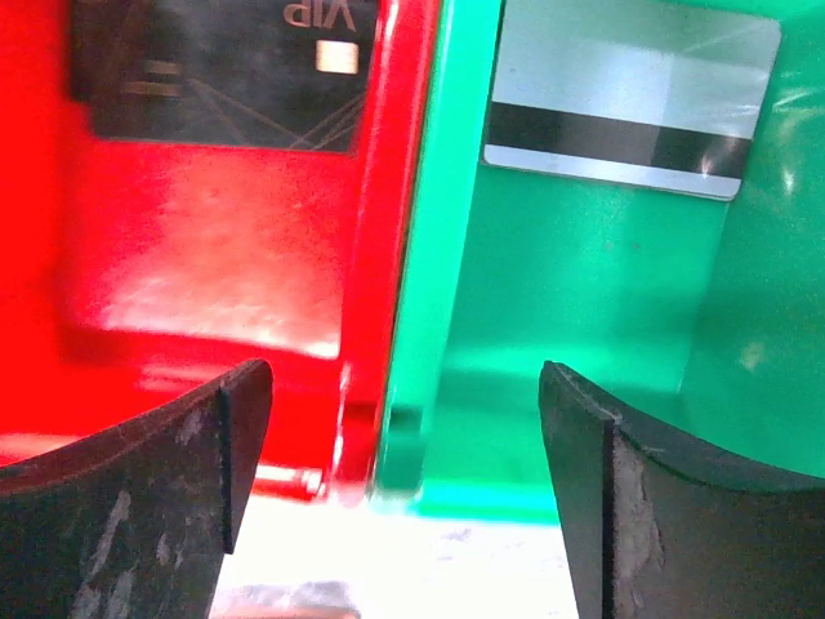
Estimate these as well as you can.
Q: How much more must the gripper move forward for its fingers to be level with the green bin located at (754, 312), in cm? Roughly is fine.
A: 3 cm
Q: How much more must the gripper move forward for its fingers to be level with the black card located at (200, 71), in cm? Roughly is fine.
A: 8 cm
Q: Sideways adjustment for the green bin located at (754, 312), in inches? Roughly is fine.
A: 4 in right
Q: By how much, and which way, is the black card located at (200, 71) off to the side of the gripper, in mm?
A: 64 mm left
